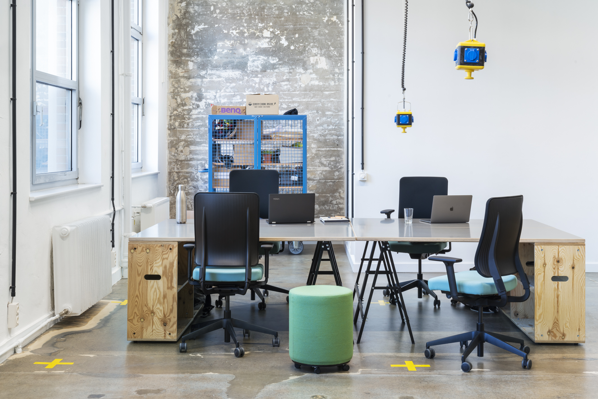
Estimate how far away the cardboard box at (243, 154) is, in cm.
677.7
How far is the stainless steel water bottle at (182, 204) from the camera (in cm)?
410.2
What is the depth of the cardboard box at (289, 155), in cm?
680.1
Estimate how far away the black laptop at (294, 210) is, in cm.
413.3
